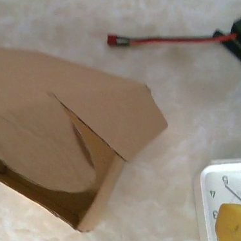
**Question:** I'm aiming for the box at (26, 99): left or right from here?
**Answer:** The box at (26, 99)? left.

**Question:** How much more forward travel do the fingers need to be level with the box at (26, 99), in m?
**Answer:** Something like 0.038 m.

